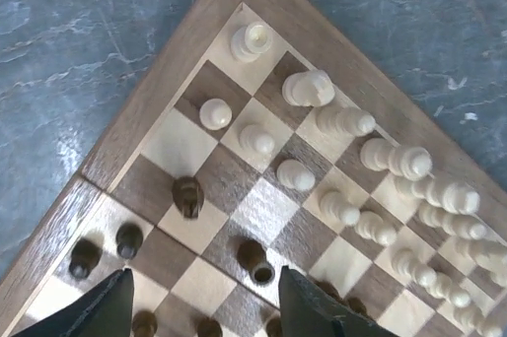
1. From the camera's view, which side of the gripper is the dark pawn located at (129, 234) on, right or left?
Left.
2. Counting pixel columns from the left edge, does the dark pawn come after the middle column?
No.
